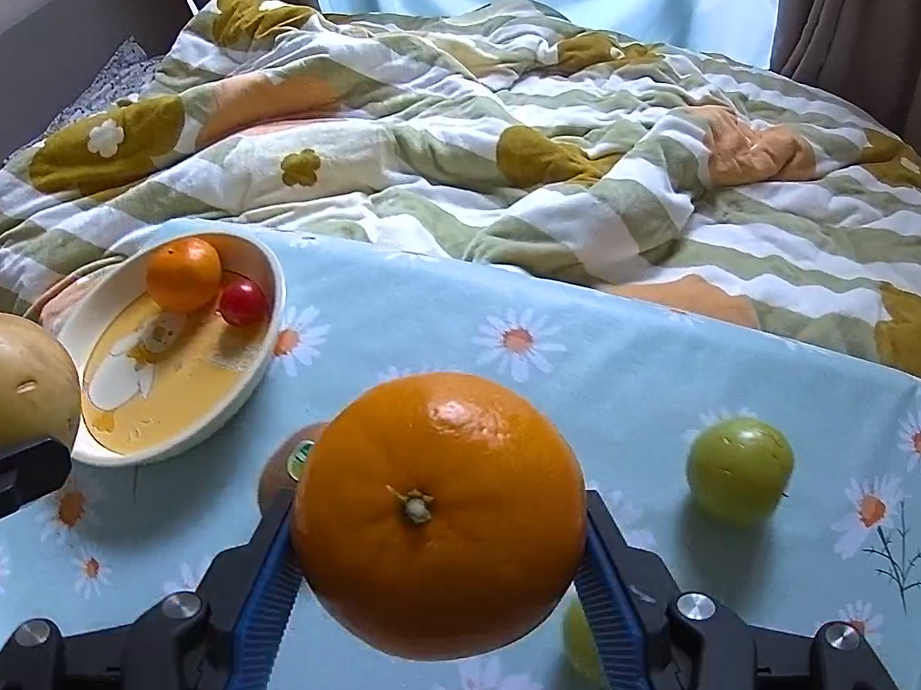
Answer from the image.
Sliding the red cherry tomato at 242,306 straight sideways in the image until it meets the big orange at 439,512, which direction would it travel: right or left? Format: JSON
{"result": "right"}
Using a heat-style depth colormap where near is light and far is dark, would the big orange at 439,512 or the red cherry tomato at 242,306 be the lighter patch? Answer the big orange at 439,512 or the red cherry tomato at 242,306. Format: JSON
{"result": "the big orange"}
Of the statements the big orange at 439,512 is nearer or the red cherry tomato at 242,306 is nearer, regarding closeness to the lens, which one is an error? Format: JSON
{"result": "the red cherry tomato is nearer"}
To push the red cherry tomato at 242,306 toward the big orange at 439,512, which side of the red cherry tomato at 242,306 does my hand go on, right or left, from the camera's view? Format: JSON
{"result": "left"}
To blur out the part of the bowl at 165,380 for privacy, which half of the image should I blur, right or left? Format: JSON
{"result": "left"}
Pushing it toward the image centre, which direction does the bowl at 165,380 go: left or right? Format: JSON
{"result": "right"}
